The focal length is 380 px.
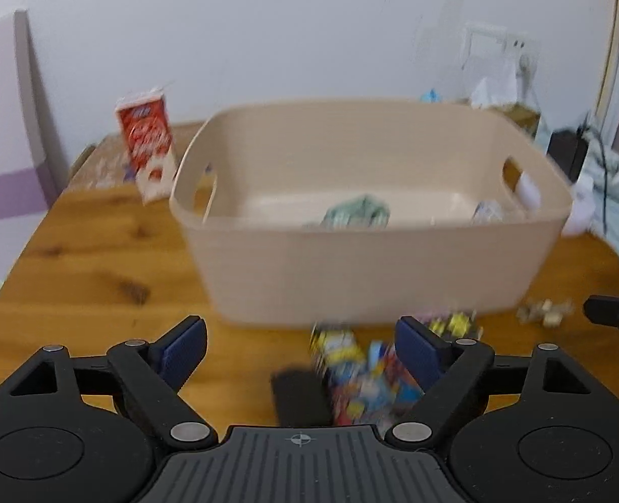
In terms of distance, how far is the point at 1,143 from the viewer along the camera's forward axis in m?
0.49

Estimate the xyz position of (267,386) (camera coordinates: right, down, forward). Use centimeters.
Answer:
(-3.0, 9.8, 26.0)

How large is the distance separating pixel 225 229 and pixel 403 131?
0.814 ft

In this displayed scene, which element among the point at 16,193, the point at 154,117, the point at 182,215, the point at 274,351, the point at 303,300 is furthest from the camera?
the point at 16,193

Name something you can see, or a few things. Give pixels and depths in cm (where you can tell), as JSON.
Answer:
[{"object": "green cloth scrunchie", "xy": [356, 212]}, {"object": "tabletop", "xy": [101, 265], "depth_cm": 35.6}, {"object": "red milk carton", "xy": [146, 144], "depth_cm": 39.2}, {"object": "blue-and-white pack", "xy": [487, 211]}, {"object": "beige bin", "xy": [373, 270], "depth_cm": 23.4}]

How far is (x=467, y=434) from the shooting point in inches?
2.33

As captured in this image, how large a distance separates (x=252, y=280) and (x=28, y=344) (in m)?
0.24

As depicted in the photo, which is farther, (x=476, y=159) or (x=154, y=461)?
(x=476, y=159)

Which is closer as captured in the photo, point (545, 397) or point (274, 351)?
point (545, 397)

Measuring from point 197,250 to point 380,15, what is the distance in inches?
20.38

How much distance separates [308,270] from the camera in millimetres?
234

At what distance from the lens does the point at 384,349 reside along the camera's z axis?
10.03 inches

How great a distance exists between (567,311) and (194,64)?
2.053ft

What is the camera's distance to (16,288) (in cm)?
32.8

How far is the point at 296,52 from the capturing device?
558mm

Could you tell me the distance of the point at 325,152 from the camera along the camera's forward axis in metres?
0.39

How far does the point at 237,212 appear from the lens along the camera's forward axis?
0.40 meters

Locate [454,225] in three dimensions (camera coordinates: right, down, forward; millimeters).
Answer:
(84, -14, 207)
